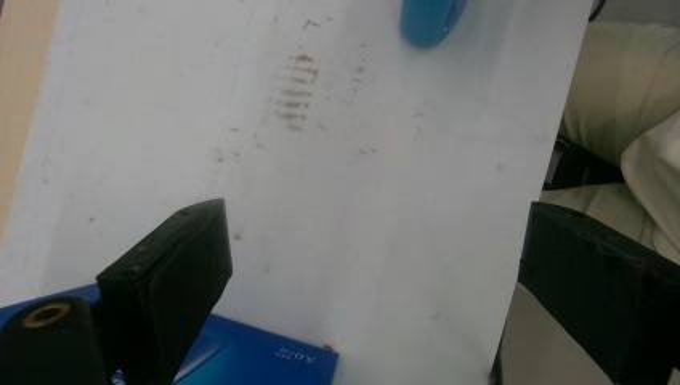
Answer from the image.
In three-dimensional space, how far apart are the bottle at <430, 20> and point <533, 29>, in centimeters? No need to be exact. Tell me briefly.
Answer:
Straight-line distance, the bottle at <430, 20> to point <533, 29>: 11 centimeters.
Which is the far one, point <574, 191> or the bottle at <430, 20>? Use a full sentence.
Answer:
In this photo, of point <574, 191> and the bottle at <430, 20>, the more distant one is point <574, 191>.
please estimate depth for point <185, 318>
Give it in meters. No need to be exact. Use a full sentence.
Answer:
The estimated depth of point <185, 318> from the camera is 0.07 meters.
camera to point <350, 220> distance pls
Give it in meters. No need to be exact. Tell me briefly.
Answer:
Measured from the camera, point <350, 220> is 0.32 meters away.
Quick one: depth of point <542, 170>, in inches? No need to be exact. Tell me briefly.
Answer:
In camera coordinates, point <542, 170> has a depth of 12 inches.
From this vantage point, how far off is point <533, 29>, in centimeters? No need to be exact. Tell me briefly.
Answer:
Point <533, 29> appears at a camera distance of 31 centimeters.
